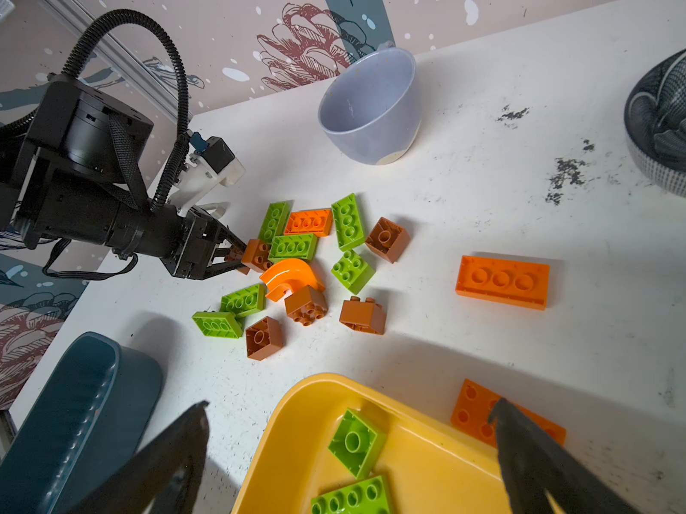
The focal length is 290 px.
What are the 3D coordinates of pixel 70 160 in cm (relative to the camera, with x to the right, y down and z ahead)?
(-21.4, -7.1, 23.5)

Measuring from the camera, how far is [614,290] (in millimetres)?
198

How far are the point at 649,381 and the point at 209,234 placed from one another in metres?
0.385

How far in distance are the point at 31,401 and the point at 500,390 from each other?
2.508ft

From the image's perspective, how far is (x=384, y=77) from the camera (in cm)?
34.3

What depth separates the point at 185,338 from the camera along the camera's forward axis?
408 millimetres

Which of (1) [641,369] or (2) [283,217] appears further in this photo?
(2) [283,217]

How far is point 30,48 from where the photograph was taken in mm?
586

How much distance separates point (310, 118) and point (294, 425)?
43.3 centimetres

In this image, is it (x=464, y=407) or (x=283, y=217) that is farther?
(x=283, y=217)

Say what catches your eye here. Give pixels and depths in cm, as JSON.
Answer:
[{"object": "yellow tray", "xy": [298, 401], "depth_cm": 21.9}, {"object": "stray orange plate", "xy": [472, 413], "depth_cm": 20.0}]

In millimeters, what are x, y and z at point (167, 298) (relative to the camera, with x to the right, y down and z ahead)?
(-277, 61, 470)

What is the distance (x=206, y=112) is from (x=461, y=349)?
791 mm

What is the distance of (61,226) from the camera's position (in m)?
0.250

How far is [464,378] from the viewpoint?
8.73 inches

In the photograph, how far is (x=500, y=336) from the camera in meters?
0.221

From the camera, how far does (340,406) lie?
0.247m

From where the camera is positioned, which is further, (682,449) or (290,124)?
(290,124)
